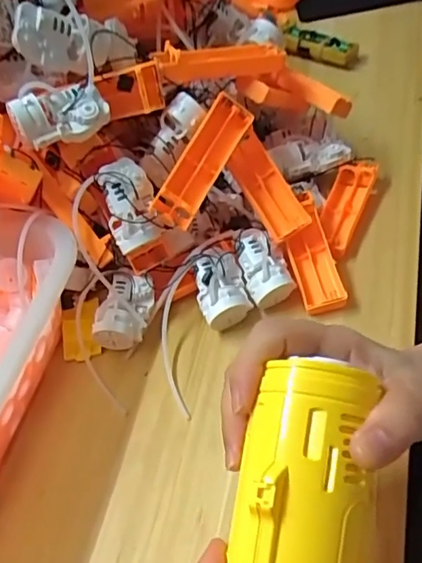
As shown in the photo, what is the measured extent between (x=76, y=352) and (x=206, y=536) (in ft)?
0.619

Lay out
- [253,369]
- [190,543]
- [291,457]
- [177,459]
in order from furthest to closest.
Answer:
1. [177,459]
2. [190,543]
3. [253,369]
4. [291,457]

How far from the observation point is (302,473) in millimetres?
210

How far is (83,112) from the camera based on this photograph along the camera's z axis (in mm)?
410

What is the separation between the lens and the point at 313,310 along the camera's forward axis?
1.433 ft

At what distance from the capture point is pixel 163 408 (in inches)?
15.66

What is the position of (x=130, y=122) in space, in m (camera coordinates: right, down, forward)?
(-0.071, -0.132, 0.477)

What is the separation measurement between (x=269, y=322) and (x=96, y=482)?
206 millimetres

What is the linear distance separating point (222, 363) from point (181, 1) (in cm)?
32.1

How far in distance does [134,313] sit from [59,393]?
90 millimetres

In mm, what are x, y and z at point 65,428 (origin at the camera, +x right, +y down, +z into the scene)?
(-115, 115, 395)

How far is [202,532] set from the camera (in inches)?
12.97

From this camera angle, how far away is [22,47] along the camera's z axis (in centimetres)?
41.2

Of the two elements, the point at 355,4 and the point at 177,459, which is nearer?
the point at 177,459

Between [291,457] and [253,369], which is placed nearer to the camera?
[291,457]

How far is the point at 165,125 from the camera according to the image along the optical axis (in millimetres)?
462

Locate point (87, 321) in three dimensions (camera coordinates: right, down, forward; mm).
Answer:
(-106, 35, 445)

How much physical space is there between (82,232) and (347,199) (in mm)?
255

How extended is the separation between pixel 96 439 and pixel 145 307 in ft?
0.382

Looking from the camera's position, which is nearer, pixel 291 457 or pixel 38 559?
pixel 291 457

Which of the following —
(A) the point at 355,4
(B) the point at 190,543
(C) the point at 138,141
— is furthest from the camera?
(A) the point at 355,4

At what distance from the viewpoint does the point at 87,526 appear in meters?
0.350

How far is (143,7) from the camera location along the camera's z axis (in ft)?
1.561
